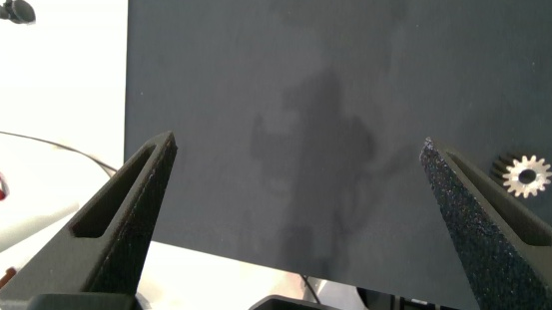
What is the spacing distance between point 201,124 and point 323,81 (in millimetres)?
146

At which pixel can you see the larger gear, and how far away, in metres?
(525, 173), 0.318 metres

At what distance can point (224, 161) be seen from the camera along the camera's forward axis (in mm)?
379

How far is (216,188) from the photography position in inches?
15.31

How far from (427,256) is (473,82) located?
196 mm

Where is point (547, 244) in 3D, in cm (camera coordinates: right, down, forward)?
(6.6, 2.2, 7.9)

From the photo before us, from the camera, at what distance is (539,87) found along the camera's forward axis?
12.39 inches

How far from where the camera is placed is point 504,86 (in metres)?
0.319

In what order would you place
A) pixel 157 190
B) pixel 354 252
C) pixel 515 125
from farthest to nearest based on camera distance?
pixel 354 252 > pixel 515 125 > pixel 157 190

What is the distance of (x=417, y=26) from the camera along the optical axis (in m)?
0.318

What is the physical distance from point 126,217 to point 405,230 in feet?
1.142

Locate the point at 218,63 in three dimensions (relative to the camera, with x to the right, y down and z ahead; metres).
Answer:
(-0.063, -0.100, 0.353)

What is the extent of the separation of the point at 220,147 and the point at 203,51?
108 millimetres

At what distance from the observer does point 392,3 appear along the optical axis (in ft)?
1.039

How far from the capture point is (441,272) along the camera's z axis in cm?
37.2

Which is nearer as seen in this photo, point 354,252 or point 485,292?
point 485,292

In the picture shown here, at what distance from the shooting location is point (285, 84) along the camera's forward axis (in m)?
0.349

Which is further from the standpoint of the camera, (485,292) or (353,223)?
(353,223)
